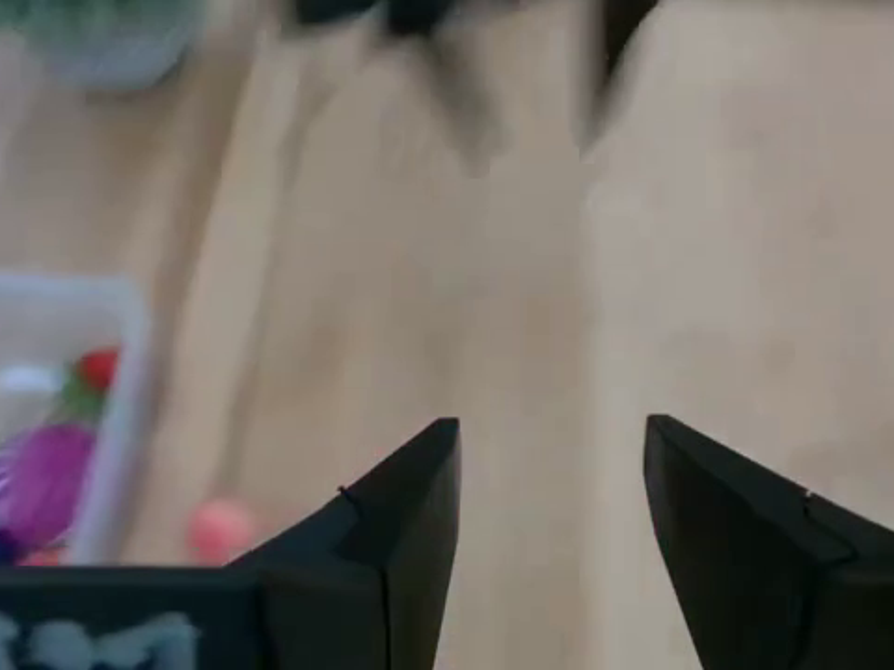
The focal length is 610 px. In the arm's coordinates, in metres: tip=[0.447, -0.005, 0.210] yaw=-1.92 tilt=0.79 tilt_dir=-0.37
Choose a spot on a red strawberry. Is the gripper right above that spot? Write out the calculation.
Red strawberry: at (99, 361)
Where the gripper would land: (507, 551)
Error right in the image ≈ -0.205 m
Error up in the image ≈ 0.086 m
Image right, in the arm's axes = (cos(yaw), sin(yaw)) = (cos(-1.92), sin(-1.92)) = (-0.342, -0.940)
Image up, in the arm's axes = (-sin(yaw), cos(yaw)) = (0.940, -0.342)
Move = error right × image right + error up × image up = -0.205 × (-0.342, -0.940) + 0.086 × (0.940, -0.342) = (0.151, 0.163) m
Goal = tip + move = (0.447, -0.005) + (0.151, 0.163) = (0.598, 0.158) m
Length of the move = √(0.151² + 0.163²) = 0.222 m
Lined up (within 0.02 m)? 0.222 ≥ 0.02, so no
